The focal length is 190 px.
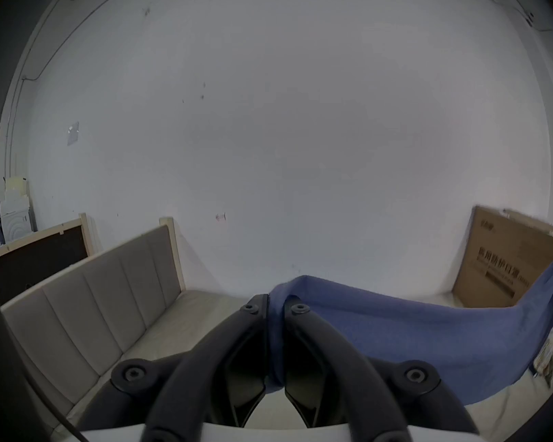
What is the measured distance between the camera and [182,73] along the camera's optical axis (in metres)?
0.676

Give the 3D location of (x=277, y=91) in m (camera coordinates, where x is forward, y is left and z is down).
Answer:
(0.656, -0.006, -0.516)

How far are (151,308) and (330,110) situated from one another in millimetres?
1087

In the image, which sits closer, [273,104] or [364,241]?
[273,104]

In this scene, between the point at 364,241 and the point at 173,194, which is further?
the point at 173,194

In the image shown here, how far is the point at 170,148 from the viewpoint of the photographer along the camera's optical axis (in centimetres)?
77.7

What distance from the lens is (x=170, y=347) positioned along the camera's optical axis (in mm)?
532

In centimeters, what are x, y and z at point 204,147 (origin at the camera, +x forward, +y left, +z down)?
(75.6, 31.2, -31.7)

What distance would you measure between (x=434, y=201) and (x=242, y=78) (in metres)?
0.987

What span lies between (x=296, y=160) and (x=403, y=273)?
0.715 m

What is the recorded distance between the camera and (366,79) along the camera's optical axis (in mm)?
589

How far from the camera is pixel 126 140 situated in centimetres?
80.0

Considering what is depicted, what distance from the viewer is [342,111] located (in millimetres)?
643

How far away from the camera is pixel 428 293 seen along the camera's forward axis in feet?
2.541

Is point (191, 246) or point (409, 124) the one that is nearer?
point (409, 124)

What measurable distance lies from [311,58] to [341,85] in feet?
0.562

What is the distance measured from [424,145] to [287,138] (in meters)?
0.589

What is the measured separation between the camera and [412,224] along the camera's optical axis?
27.91 inches

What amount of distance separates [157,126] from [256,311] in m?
1.020

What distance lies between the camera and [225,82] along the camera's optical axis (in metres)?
0.670

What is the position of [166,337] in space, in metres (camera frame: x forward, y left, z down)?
(0.576, 0.415, 0.452)
